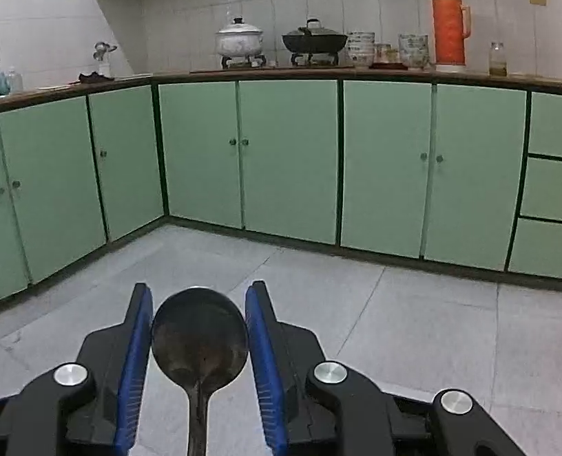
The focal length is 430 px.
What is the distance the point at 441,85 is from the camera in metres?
1.404

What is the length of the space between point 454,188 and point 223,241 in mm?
1103

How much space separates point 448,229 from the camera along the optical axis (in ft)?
5.231

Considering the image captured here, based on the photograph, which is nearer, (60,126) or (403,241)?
(60,126)

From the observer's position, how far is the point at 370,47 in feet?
5.159

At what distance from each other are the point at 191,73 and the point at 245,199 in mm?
648

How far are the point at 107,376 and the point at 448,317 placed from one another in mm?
1501

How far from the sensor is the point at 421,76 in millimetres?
1421

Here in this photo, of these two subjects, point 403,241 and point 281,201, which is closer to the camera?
point 403,241

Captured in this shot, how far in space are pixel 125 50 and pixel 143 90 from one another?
0.732 m

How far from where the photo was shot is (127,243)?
2.007 metres

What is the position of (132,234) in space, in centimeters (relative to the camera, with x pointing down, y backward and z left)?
(3.9, -210.2, 76.5)

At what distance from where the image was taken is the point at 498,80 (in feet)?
4.282

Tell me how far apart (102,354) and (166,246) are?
1.956 metres

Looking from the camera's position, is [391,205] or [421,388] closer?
[421,388]

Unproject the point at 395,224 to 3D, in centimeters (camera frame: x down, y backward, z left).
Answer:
(-0.7, -169.0, -47.1)

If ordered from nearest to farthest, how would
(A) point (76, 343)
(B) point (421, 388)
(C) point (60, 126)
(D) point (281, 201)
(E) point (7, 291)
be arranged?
(B) point (421, 388)
(A) point (76, 343)
(E) point (7, 291)
(C) point (60, 126)
(D) point (281, 201)

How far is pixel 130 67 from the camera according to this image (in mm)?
2449

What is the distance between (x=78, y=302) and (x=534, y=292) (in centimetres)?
180.7

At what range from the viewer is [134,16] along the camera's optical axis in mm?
2390

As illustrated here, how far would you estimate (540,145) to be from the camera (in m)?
1.316

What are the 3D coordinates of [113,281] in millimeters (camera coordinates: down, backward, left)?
(234, -1655, 688)

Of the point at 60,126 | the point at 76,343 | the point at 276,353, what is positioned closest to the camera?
the point at 276,353
